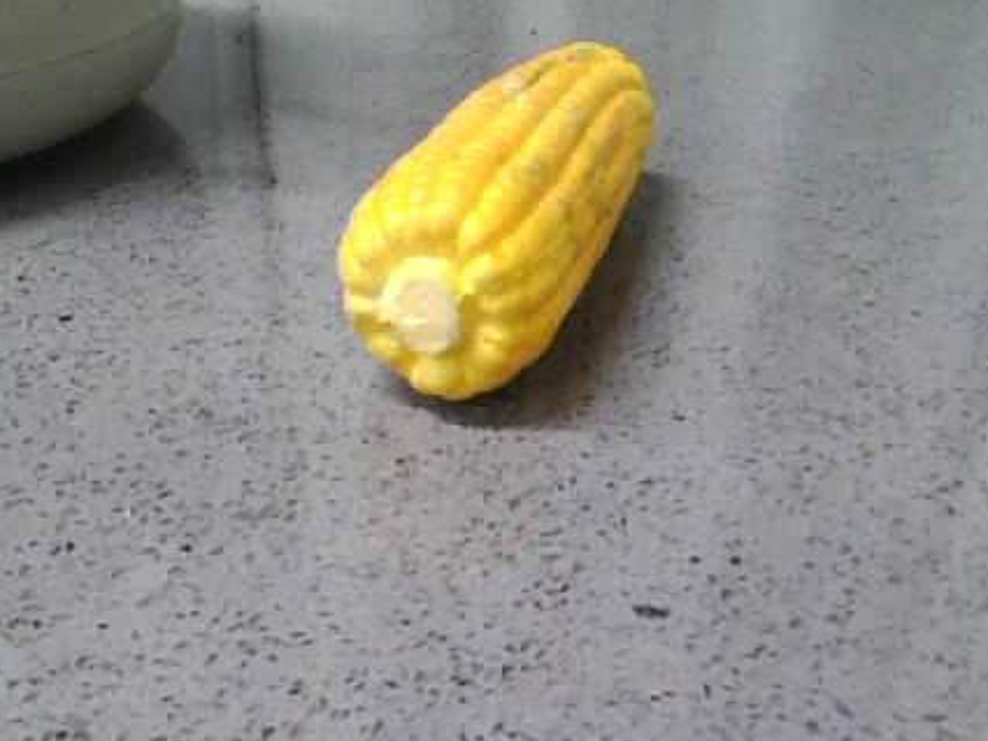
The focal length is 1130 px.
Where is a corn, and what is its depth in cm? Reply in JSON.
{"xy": [468, 254], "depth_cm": 22.6}
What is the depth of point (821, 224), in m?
0.339
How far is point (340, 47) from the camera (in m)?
0.472
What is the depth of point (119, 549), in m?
0.208
